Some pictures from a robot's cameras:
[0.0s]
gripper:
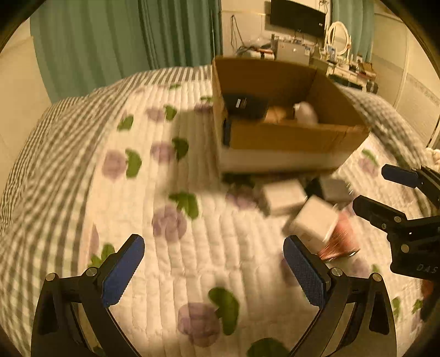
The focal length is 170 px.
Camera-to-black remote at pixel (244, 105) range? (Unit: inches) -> About 5.1 inches.
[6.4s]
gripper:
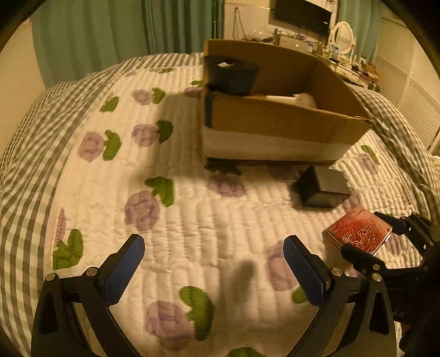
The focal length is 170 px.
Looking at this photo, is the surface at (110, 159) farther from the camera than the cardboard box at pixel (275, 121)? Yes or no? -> Yes.
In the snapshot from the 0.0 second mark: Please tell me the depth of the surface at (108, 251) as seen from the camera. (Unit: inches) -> About 5.2 inches.
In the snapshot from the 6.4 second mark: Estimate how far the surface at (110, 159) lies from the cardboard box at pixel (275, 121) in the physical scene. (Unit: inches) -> About 7.3 inches.
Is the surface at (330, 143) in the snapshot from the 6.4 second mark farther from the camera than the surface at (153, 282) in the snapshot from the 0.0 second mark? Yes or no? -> Yes.
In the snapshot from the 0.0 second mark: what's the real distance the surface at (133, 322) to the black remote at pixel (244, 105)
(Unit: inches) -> About 8.9 inches.
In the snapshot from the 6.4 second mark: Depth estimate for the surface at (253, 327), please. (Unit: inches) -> About 4.1 inches.
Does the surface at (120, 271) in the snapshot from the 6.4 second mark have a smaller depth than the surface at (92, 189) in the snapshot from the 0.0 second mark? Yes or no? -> Yes.
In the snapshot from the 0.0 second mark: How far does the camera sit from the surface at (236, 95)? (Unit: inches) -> About 4.9 inches.
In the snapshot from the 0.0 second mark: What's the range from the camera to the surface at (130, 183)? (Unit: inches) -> About 7.6 inches.
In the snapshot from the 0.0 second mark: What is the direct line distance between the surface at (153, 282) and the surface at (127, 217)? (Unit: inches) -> About 3.0 inches.
